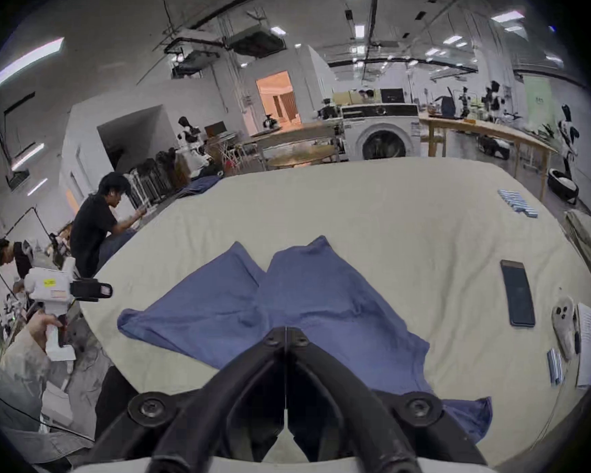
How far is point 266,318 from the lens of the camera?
32.8cm

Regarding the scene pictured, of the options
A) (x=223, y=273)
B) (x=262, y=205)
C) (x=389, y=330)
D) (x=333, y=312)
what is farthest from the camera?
(x=262, y=205)

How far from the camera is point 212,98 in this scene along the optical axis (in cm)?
479.6

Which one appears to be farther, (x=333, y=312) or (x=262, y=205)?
(x=262, y=205)

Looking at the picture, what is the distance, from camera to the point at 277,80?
16.447ft

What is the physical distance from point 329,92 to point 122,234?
7.191m

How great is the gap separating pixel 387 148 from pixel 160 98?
17.816 ft

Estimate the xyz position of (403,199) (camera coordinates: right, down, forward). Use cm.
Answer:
(34.3, -11.8, 55.0)

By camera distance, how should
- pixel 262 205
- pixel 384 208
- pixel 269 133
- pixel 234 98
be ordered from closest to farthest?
pixel 384 208 → pixel 262 205 → pixel 269 133 → pixel 234 98

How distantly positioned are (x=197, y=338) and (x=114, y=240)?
1320 millimetres

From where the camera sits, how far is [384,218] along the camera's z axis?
0.496 m

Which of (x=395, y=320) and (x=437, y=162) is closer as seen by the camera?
(x=395, y=320)

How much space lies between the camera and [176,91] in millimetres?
3685

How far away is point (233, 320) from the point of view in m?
0.341

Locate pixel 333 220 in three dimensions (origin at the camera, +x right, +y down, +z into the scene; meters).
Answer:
(0.107, -0.045, 0.541)

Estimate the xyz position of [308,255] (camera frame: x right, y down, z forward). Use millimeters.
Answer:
(30, 44, 440)

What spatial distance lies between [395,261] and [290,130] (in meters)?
1.454

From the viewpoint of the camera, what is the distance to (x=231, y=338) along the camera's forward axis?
1.015 feet

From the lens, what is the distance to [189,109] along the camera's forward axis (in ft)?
13.762

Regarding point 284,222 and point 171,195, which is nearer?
point 284,222

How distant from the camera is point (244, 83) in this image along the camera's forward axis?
5.046 m

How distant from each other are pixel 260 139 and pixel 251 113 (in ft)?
17.300

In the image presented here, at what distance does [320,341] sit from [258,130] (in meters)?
6.994
